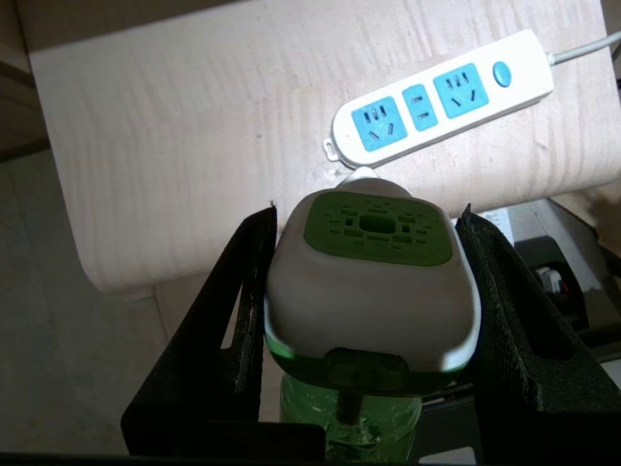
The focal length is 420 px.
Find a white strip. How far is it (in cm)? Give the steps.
Location: (438, 97)
Edge pixels: (461, 55), (487, 120)
Apparent size = sqrt((487 - 461)**2 + (120 - 55)**2) = 70 px
Actual size ~ 5.2 cm
Distance = focal length * actual size / apparent size = 420 * 5.2 / 70 = 31.2 cm
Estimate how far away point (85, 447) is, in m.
1.265
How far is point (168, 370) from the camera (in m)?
0.072
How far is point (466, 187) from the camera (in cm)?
34.9
